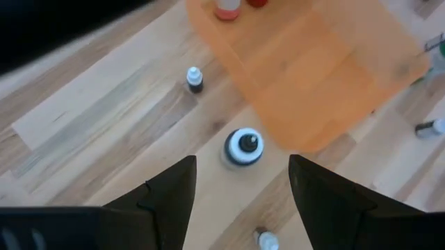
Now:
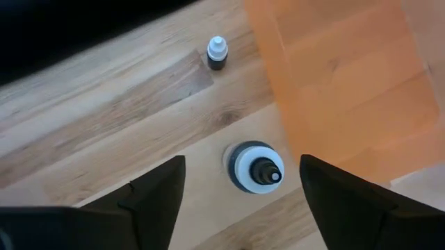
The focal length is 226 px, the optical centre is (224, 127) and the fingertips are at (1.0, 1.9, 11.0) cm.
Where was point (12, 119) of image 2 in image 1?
[46, 173]
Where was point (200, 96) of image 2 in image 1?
[191, 115]
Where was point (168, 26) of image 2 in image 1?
[152, 70]
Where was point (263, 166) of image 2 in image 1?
[246, 137]
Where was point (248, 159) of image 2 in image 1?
[237, 139]
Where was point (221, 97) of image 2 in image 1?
[207, 112]
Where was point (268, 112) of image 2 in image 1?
[245, 113]
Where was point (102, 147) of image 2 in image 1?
[124, 176]
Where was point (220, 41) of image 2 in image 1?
[195, 70]
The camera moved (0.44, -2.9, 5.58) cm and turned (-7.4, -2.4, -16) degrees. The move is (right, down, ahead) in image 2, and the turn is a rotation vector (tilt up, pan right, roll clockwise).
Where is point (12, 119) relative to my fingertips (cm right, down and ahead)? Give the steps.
In image 1: (46, 173)
Lens distortion: small
Without the rotation = (46, 173) rotated by (7.4, 2.4, 16) degrees = (60, 95)
Parallax in x = 60 - 12 = 48 px
Pixels from centre = 60 - 224 = -164 px
Depth = (focal length * move right - pixels from centre * move ahead) / parallax = (226 * 0.44 - (-164) * 5.58) / 48 = (99.44 - (-915.12)) / 48 = 1014.56 / 48 = 21.1 cm
Right of the camera ~ -20.0 cm
Down from the camera ~ -0.8 cm
Offset = (right, down, depth) - fingertips = (-20.0, -0.8, 21.1) - (1.0, 1.9, 11.0) = (-21.0, -2.7, 10.1) cm
Between the fingers? no
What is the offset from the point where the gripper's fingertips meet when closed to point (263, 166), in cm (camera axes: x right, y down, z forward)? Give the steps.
In image 1: (246, 137)
Lens distortion: small
Without the rotation = (246, 137) rotated by (7.4, 2.4, 16) degrees = (256, 115)
Parallax in y = 115 - 166 = -51 px
Pixels from centre = 115 - 127 = -12 px
Depth = (focal length * move down - pixels from centre * move ahead) / parallax = (226 * (-2.9) - (-12) * 5.58) / (-51) = (-655.4 - (-66.96)) / (-51) = -588.44 / (-51) = 11.5 cm
Right of the camera = (x - centre x) * depth / focal length = (263 - 224) * 11.5 / 226 = 2.0 cm
Down from the camera = (y - centre y) * depth / focal length = (166 - 127) * 11.5 / 226 = 2.0 cm
Offset = (right, down, depth) - fingertips = (2.0, 2.0, 11.5) - (1.0, 1.9, 11.0) = (1.0, 0.1, 0.5) cm
Between the fingers? yes
